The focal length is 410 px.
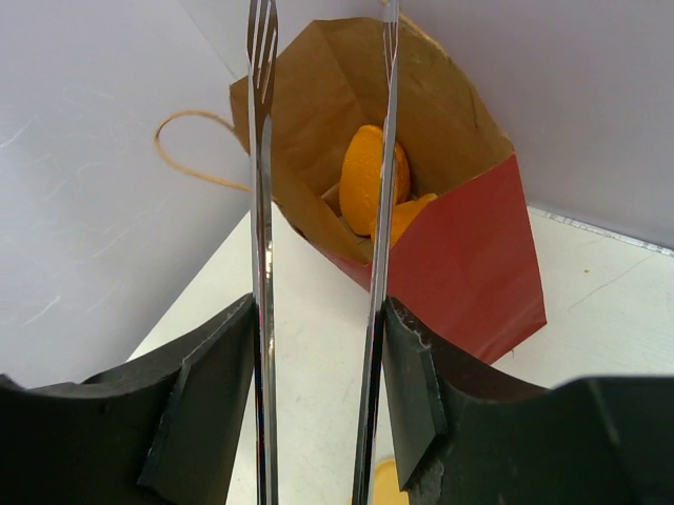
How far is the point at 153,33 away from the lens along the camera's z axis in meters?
0.594

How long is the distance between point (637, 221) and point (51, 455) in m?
0.526

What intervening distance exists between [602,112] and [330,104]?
292 millimetres

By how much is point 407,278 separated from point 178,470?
8.31 inches

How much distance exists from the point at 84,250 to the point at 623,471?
2.376ft

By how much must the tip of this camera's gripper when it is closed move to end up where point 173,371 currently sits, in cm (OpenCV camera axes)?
(-2.5, 0.5, -7.1)

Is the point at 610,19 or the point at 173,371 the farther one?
the point at 610,19

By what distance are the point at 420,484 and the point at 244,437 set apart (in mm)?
498

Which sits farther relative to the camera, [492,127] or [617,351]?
[617,351]

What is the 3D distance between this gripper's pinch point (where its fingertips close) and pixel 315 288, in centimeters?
44.9

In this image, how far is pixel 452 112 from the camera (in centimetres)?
36.3

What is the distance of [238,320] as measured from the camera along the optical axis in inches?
4.62

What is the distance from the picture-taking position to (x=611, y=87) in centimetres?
32.9

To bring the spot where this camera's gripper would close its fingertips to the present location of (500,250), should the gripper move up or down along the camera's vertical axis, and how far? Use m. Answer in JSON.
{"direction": "up", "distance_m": 0.022}

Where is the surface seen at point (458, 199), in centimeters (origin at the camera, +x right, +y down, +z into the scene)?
(7.3, -3.6, 24.9)

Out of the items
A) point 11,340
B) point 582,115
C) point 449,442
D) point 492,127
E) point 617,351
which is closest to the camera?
point 449,442

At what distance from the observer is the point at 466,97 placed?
0.320 m

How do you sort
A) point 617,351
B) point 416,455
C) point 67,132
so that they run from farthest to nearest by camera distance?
point 67,132 > point 617,351 > point 416,455

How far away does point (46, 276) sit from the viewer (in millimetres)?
602

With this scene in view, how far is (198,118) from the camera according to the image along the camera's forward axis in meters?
0.685

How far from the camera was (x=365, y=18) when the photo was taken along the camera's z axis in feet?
1.292

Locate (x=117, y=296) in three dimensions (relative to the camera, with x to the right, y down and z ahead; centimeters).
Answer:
(-36.9, 6.3, 68.8)

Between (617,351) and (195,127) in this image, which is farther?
(195,127)

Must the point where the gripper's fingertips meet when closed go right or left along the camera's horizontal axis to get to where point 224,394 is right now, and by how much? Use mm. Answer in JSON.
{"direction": "left", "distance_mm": 22}

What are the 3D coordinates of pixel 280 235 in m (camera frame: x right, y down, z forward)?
(-0.094, -0.039, 0.688)

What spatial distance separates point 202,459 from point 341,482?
16.23 inches

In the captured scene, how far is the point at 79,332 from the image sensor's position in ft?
2.177
